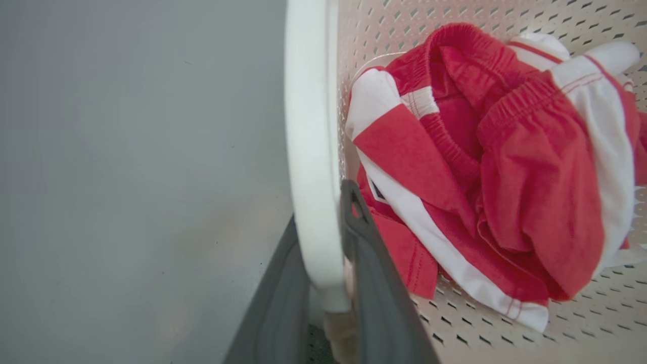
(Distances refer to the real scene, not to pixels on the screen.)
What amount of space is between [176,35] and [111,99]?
0.451 feet

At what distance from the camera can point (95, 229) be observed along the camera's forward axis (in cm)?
34.6

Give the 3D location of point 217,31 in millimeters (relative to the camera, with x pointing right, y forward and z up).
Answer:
(-160, 366, 215)

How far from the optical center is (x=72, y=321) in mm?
333

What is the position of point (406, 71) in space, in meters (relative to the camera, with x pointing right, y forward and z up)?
(0.055, 0.162, 0.068)

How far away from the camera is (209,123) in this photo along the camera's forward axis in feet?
1.192

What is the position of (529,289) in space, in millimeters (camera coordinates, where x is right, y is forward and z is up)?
(122, 139, -69)

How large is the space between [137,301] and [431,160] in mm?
433

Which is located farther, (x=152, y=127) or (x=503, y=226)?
(x=152, y=127)

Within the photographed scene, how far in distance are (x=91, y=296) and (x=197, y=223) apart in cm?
18.9

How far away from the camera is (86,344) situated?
13.08 inches

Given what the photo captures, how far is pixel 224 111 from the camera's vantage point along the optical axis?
1.197 feet

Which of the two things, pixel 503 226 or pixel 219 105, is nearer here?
pixel 503 226

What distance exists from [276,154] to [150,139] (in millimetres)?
188

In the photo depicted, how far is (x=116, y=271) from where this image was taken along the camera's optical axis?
344 mm

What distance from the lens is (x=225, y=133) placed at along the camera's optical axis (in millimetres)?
364

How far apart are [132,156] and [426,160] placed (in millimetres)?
402

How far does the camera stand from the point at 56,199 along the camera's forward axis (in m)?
0.345

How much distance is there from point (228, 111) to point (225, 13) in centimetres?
15.2

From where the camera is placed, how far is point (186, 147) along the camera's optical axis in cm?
36.0

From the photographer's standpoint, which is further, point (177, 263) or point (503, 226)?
point (177, 263)
